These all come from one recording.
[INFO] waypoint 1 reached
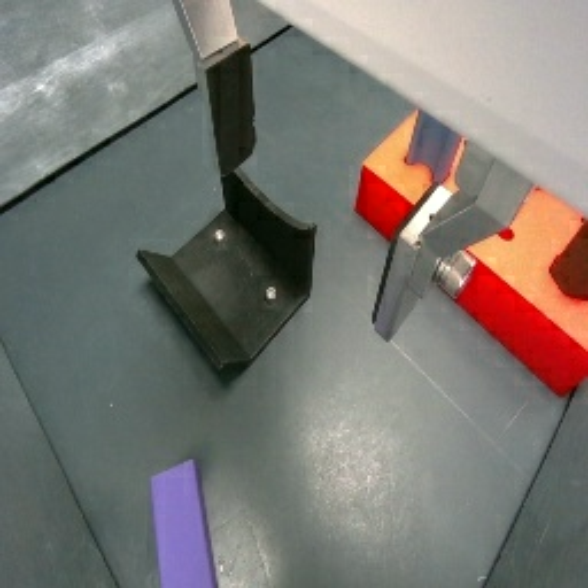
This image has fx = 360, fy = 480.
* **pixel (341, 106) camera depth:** 18.7 inches
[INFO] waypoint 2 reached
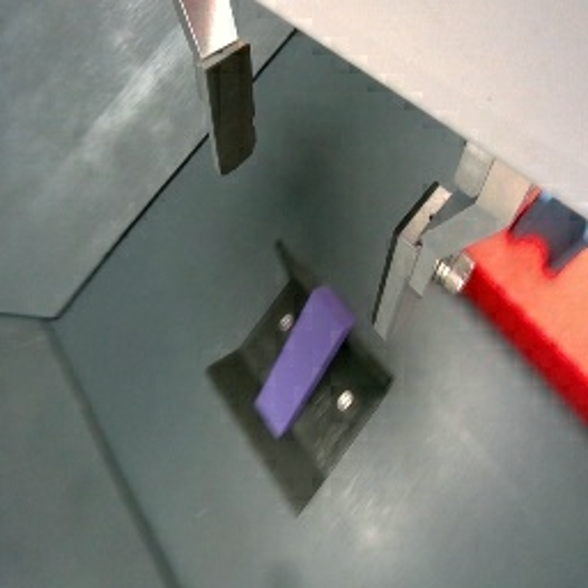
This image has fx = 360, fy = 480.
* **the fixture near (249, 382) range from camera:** 12.9 inches
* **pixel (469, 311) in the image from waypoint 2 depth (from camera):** 12.5 inches
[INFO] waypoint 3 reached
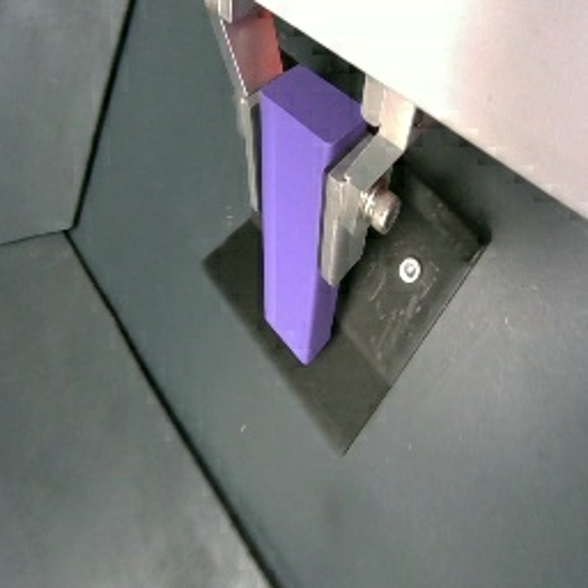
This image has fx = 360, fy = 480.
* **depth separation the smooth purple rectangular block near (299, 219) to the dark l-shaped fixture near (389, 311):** 2.2 inches
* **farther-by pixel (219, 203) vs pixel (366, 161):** 5.9 inches
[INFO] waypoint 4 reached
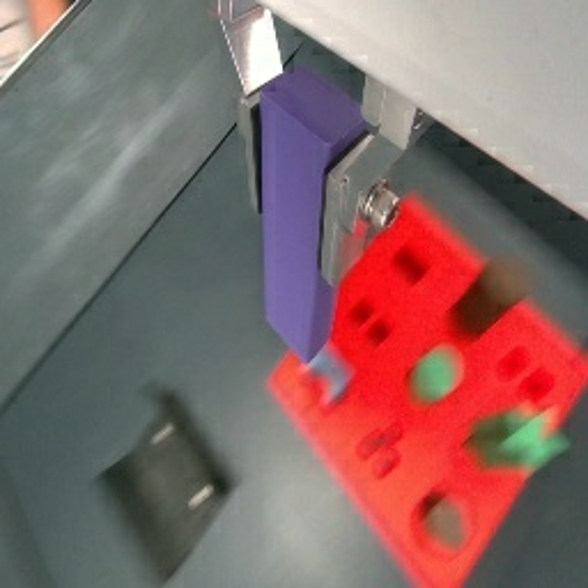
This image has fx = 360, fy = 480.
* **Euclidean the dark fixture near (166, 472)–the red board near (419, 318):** 12.8 inches
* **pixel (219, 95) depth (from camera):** 20.9 inches
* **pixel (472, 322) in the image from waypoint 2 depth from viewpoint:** 12.4 inches
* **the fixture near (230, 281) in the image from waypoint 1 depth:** 13.5 inches
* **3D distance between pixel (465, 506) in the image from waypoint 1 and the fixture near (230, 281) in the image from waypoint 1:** 9.4 inches
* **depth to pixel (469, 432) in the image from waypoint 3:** 7.4 inches
